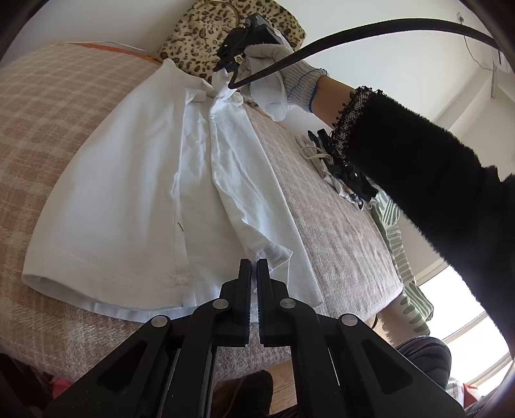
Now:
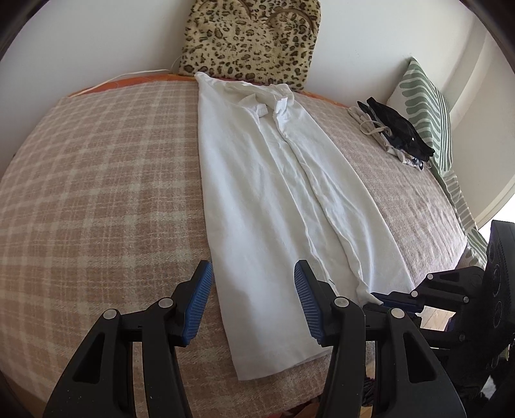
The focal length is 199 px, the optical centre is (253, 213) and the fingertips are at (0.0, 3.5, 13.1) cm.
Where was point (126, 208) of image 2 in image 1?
[24, 134]
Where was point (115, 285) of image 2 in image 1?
out of view
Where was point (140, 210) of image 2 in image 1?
[33, 138]
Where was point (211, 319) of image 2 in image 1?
[39, 207]
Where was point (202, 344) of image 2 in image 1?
[19, 226]
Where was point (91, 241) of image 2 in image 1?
out of view
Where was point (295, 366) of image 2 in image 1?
[95, 313]
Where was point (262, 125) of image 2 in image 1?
[192, 105]
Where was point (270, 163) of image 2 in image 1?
[177, 124]
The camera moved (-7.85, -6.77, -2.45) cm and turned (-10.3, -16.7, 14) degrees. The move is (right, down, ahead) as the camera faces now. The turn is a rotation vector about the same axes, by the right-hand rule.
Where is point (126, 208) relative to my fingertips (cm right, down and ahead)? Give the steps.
Match in image 1: (24, 134)
Lens distortion: too large to triangulate
Depth ≈ 16.1 cm
Right of the camera ≈ -12.2 cm
Down from the camera ≈ -0.4 cm
Offset = (right, down, depth) - fingertips = (-12.2, -0.4, 16.1) - (0.0, 3.5, 13.1) = (-12.2, -3.9, 3.0) cm
Would closing now pinch that exact spot? no
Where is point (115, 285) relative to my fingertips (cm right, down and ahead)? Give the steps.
Match in image 1: out of view, so can't triangulate
Depth ≈ 12.0 cm
Right of the camera ≈ -10.9 cm
Down from the camera ≈ 5.7 cm
Offset = (right, down, depth) - fingertips = (-10.9, 5.7, 12.0) - (0.0, 3.5, 13.1) = (-10.9, 2.2, -1.1) cm
Would closing now pinch that exact spot? no
